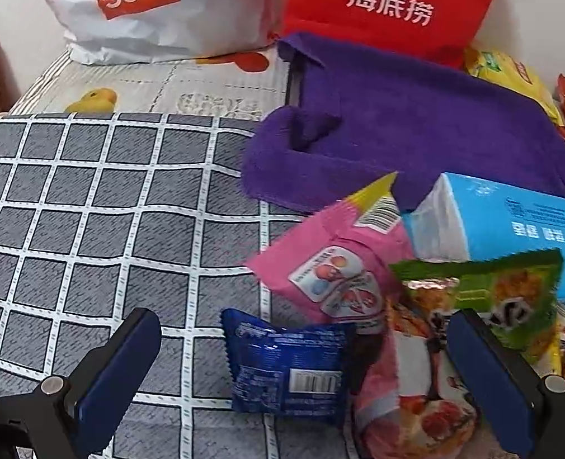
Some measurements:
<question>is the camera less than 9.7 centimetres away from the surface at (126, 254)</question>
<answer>no</answer>
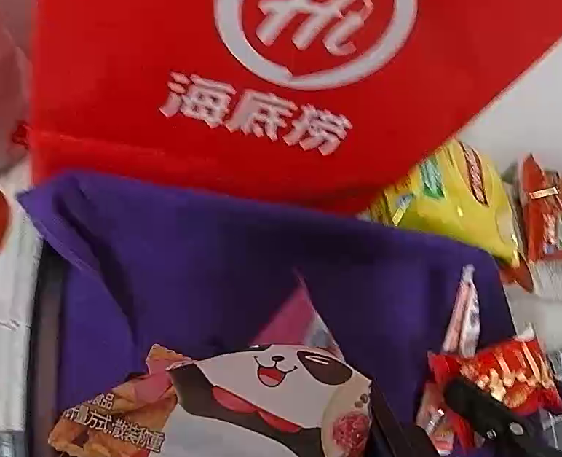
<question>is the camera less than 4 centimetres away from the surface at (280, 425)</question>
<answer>no</answer>
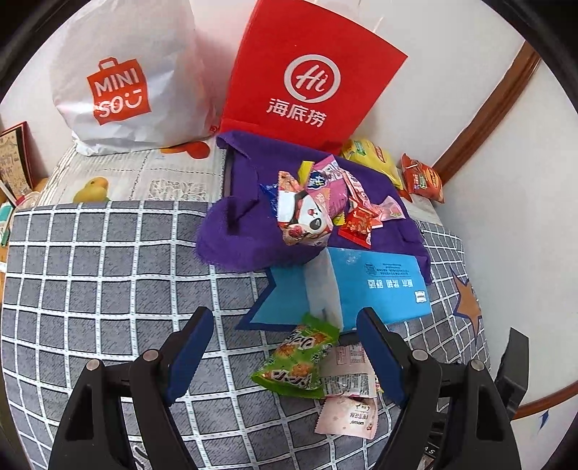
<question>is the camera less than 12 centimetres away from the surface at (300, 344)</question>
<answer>no</answer>
